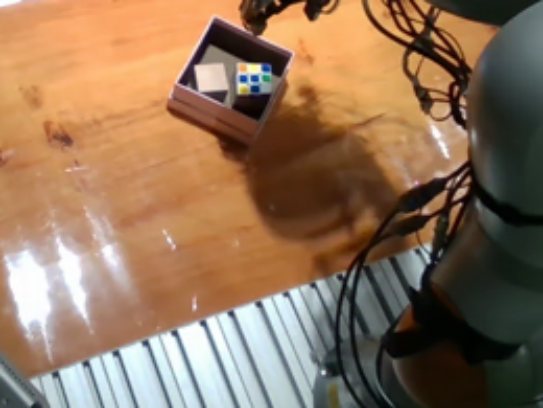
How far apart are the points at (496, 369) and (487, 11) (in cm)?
34.4
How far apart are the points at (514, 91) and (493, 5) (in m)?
0.155
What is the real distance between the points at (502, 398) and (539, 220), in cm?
24.4
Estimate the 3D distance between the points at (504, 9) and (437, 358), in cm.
34.6
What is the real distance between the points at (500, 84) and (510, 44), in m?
0.032
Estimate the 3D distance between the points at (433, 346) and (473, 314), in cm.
5.8
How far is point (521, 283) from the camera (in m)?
0.858
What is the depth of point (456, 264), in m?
0.917
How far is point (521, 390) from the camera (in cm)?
94.4
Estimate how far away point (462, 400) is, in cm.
94.3
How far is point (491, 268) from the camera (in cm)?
87.3
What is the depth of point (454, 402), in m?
0.946
